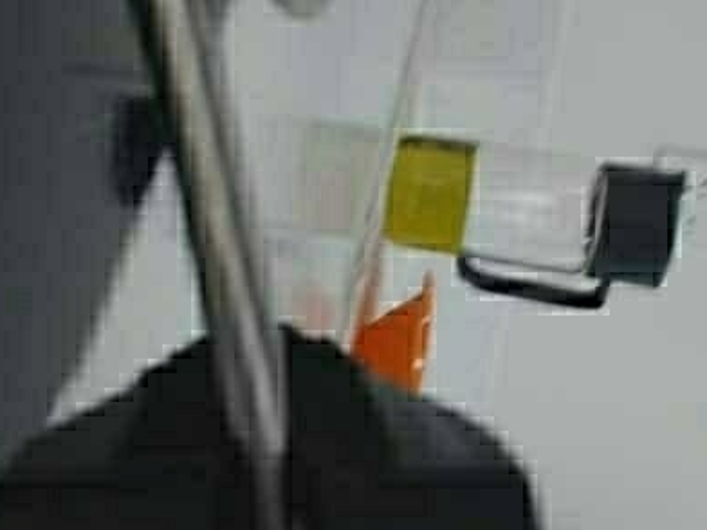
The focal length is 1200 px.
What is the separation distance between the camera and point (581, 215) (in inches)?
32.78

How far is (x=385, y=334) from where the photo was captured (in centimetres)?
78.1

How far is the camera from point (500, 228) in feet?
2.80

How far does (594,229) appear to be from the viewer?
32.46 inches
